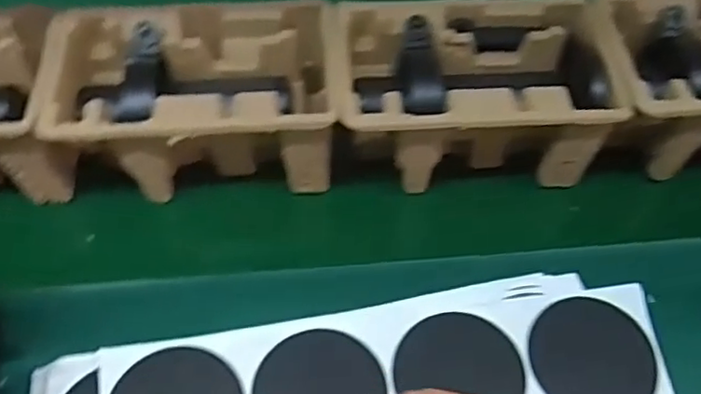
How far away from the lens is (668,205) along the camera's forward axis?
2.124ft

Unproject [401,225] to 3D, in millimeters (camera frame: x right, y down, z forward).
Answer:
(49, 28, 622)

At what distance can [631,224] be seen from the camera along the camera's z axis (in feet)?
2.15

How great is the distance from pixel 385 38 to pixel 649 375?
34.9cm

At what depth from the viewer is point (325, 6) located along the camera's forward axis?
57.0 centimetres

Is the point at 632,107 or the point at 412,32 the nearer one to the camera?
the point at 632,107

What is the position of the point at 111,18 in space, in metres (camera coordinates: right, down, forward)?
(-0.202, -0.151, 0.560)

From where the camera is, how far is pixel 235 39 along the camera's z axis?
575 millimetres

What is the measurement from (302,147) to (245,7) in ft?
0.47

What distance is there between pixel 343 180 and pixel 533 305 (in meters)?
0.22

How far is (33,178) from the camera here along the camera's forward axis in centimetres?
54.8

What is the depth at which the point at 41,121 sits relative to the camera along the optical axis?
19.26 inches

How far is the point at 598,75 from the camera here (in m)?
0.53

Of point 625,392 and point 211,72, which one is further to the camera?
point 211,72

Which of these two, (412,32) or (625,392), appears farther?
(412,32)

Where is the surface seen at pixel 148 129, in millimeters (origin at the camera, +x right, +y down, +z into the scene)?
(-153, -51, 499)

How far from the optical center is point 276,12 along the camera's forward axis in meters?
0.58

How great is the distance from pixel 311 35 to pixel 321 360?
0.28 meters

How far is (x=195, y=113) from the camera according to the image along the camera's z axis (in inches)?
19.56

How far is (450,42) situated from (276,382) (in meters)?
0.31

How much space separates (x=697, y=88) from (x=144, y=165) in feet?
1.52

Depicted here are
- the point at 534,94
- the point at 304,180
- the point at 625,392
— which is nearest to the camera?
the point at 625,392

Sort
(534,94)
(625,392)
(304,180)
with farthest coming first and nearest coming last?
(304,180) > (534,94) > (625,392)
